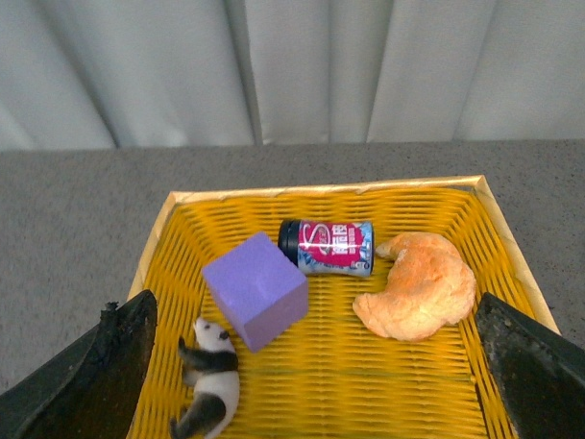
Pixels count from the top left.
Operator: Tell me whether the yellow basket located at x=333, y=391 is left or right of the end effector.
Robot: Right
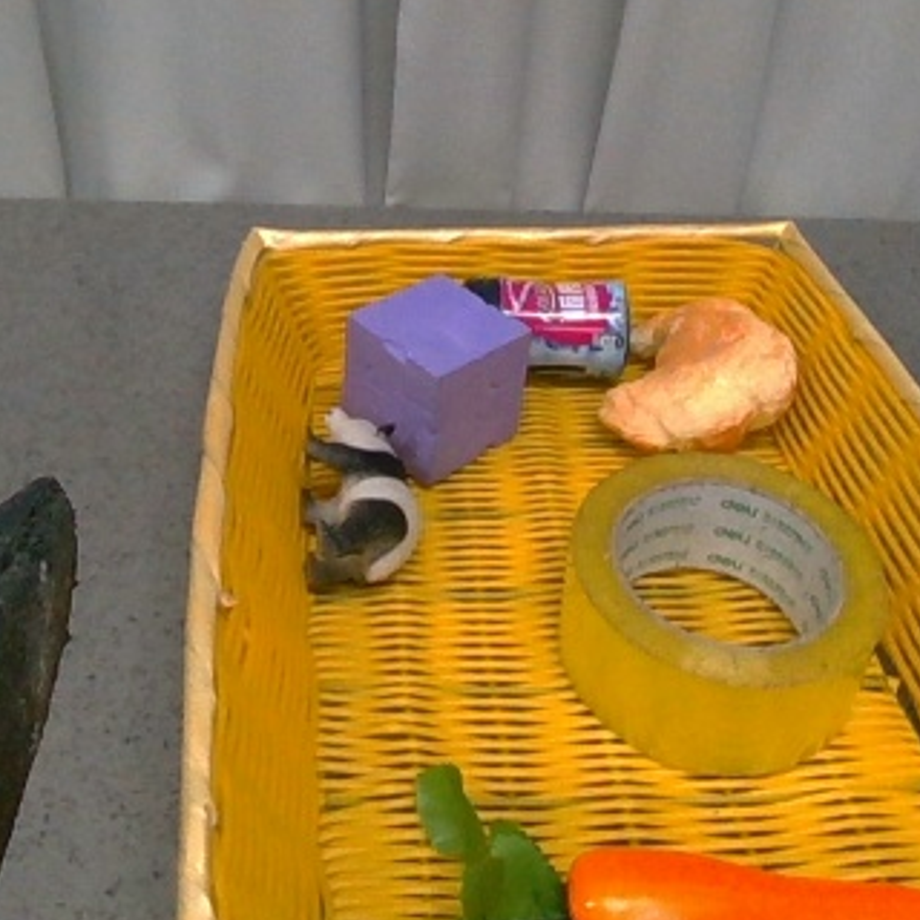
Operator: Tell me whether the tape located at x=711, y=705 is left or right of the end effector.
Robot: Right
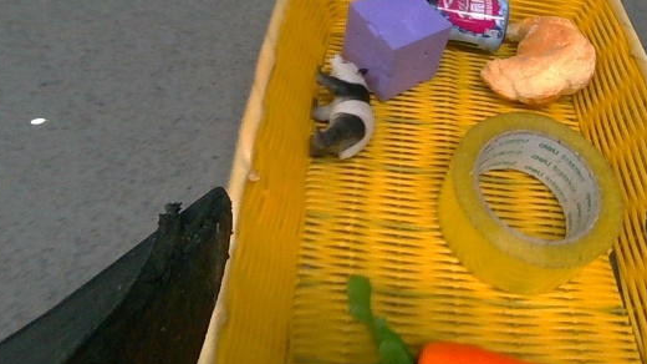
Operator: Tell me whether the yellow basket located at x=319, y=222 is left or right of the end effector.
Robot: Left
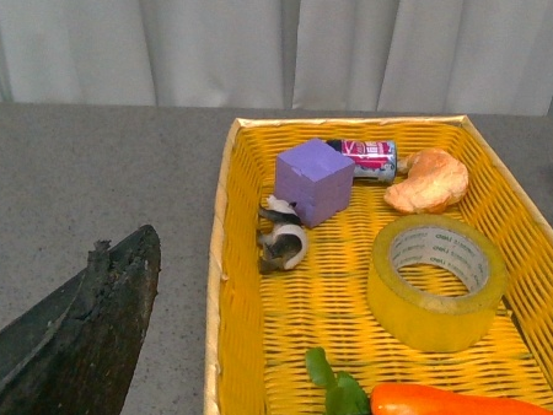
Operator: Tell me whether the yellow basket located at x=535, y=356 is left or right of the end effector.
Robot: Right
